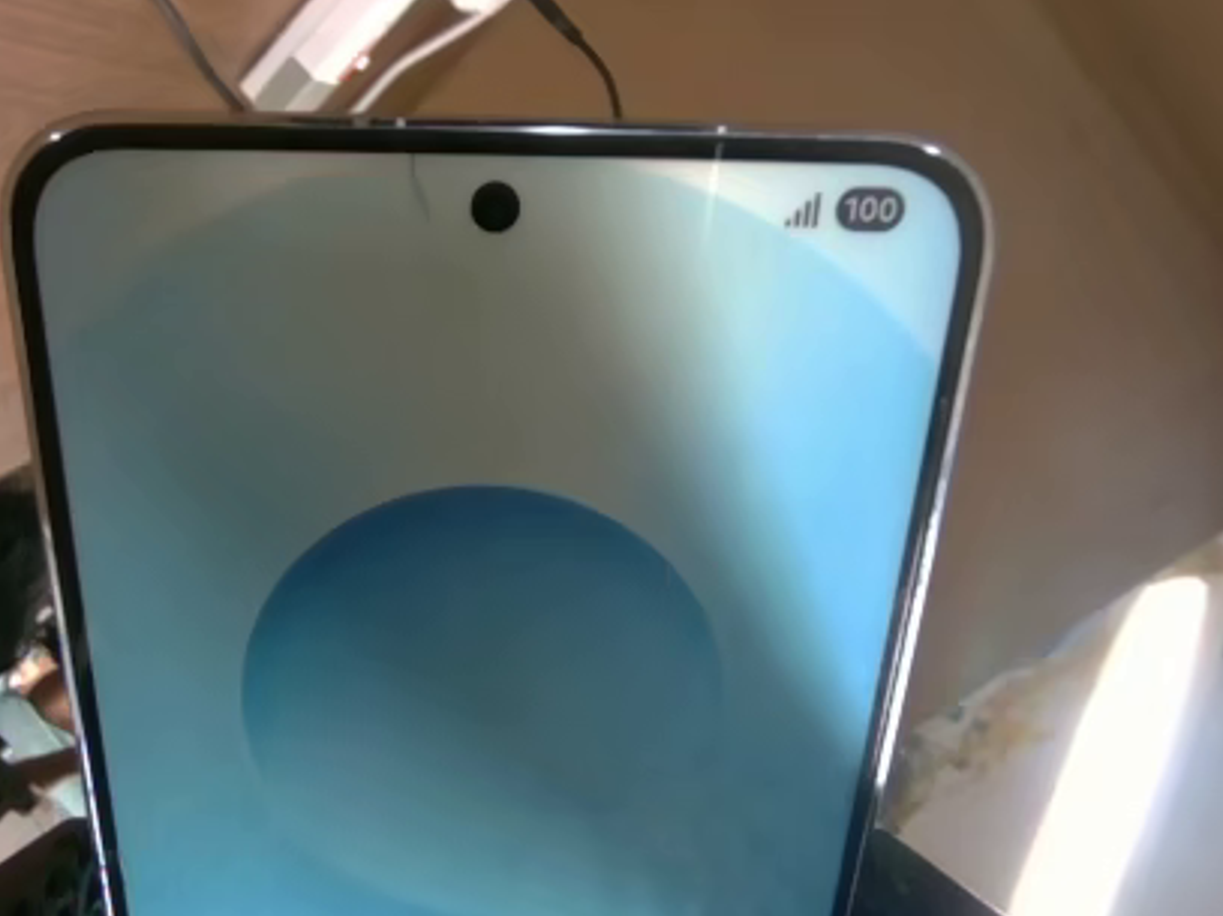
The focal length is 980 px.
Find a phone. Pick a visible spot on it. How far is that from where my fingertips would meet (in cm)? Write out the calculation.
Where the fingertips would meet: pixel (470, 872), depth ≈ 9.5 cm
Phone: pixel (494, 388), depth ≈ 7.4 cm
Ahead = object depth - fingertip depth = 7.4 - 9.5 = -2.1 cm
Right of the fingertips ≈ 0.2 cm
Down from the fingertips ≈ -4.4 cm
Straight-line distance = √(ahead² + right² + down²) = √((-2.1)² + 0.2² + (-4.4)²) = 4.9 cm
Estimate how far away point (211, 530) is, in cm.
7.7
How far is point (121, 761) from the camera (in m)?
0.084
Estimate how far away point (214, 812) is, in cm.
8.6
